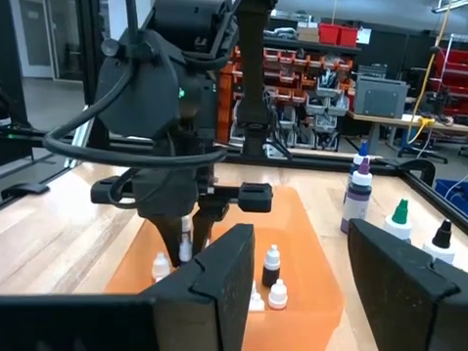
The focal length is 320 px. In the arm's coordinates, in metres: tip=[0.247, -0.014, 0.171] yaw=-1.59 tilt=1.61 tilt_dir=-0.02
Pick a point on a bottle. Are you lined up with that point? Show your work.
Bottle: at (360, 190)
Spot straight below the gripper: below the image
Error right in the image ~ 0.131 m
Error up in the image ~ 0.341 m
Image right, in the arm's axes = (cos(yaw), sin(yaw)) = (cos(-1.59), sin(-1.59)) = (-0.019, -1.000)
Image up, in the arm's axes = (-sin(yaw), cos(yaw)) = (1.000, -0.019)
Move = error right * image right + error up * image up = 0.131 * (-0.019, -1.000) + 0.341 * (1.000, -0.019) = (0.339, -0.137) m
Target = tip + move = (0.247, -0.014) + (0.339, -0.137) = (0.586, -0.151) m
Distance to move = sqrt(0.339**2 + (-0.137)**2) = 0.366 m
Lined up (within 0.02 m)? 0.366 >= 0.02, so no
